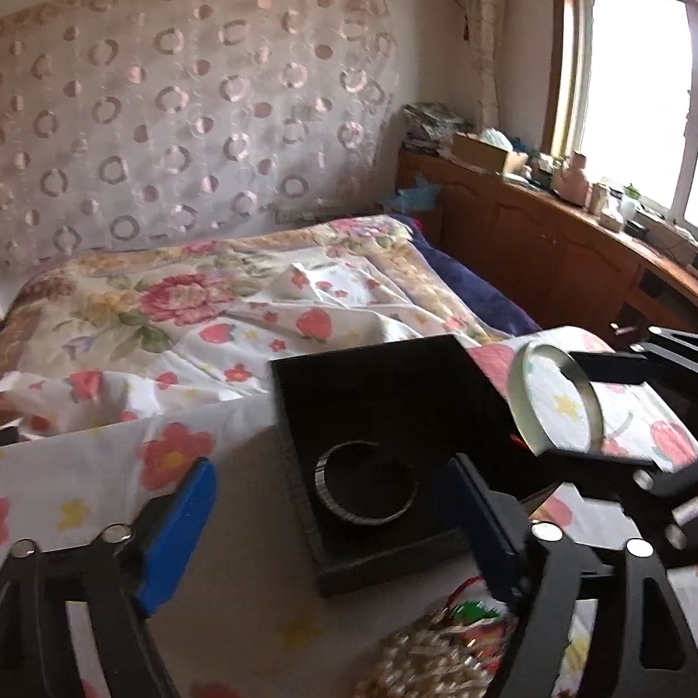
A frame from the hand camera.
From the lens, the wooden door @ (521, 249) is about 1.337 metres away.
